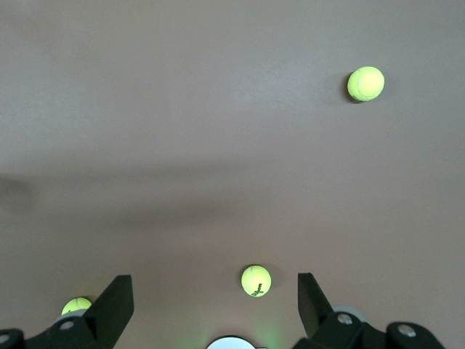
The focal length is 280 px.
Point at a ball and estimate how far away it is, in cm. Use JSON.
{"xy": [365, 83], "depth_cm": 53.7}
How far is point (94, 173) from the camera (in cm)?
64.7
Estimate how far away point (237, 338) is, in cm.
71.8
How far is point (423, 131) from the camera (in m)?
0.60
